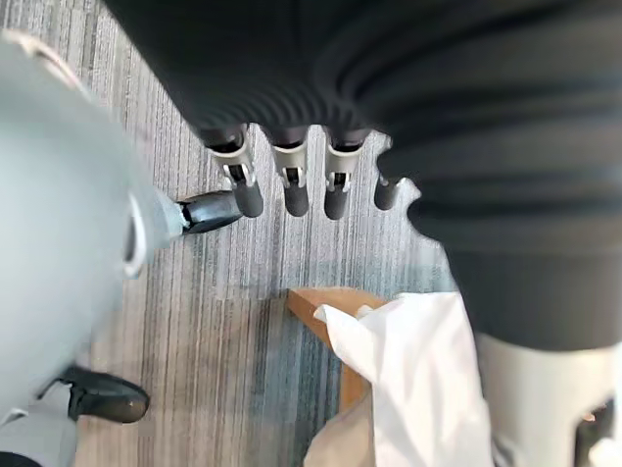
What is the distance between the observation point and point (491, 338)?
2.48 inches

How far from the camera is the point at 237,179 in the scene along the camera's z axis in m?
0.146

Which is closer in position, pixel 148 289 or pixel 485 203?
pixel 485 203

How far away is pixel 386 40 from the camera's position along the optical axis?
0.050 metres

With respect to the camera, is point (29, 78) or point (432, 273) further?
point (432, 273)

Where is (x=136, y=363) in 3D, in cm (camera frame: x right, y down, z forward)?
(-31.8, 23.7, 54.6)

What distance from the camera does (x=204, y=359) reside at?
0.572 meters

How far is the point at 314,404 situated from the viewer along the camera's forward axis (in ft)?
2.023

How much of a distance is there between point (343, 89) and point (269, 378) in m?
0.631

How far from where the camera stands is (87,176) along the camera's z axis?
13.1 centimetres

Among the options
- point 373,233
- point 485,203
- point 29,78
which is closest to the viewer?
point 485,203

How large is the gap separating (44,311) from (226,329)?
0.498 meters

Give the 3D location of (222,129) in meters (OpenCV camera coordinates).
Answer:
(-0.029, -0.035, 0.102)

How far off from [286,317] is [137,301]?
276mm

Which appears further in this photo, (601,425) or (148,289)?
(148,289)

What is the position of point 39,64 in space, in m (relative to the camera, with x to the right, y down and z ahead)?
(-0.114, -0.071, 0.128)

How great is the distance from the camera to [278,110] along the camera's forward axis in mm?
80

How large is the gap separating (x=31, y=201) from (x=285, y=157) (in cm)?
9.5

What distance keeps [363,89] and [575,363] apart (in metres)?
0.067

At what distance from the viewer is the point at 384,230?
66.8cm

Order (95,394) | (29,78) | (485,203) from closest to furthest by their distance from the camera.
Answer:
(485,203)
(29,78)
(95,394)

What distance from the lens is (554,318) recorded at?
5.3cm
